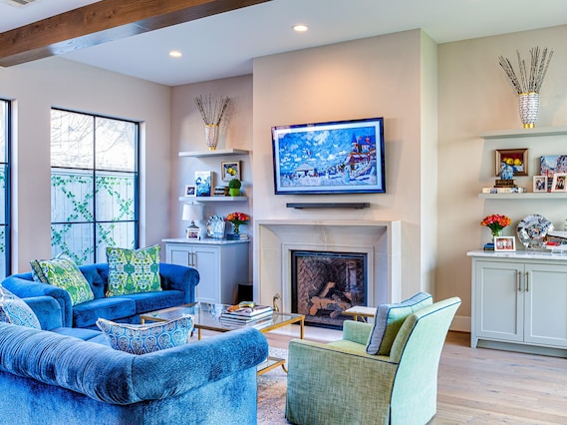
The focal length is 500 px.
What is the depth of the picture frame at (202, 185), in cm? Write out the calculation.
Opposite edges: (204, 170), (204, 196)
True size ≈ 33.5 cm
Apparent size = 196 - 170 = 26 px
Depth = focal length × true size / apparent size = 500 × 33.5 / 26 = 644.2 cm
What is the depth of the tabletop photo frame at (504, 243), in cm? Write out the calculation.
Opposite edges: (493, 244), (515, 244)
True size ≈ 20.5 cm
Apparent size = 515 - 493 = 22 px
Depth = focal length × true size / apparent size = 500 × 20.5 / 22 = 465.9 cm
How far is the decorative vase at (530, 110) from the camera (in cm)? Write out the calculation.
Opposite edges: (529, 92), (529, 128)
True size ≈ 33.8 cm
Apparent size = 128 - 92 = 36 px
Depth = focal length × true size / apparent size = 500 × 33.8 / 36 = 469.4 cm
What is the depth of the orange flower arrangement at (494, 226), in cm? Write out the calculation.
Opposite edges: (492, 234), (509, 217)
True size ≈ 23.5 cm
Apparent size = √((509 - 492)² + (234 - 217)²) = 24 px
Depth = focal length × true size / apparent size = 500 × 23.5 / 24 = 489.6 cm
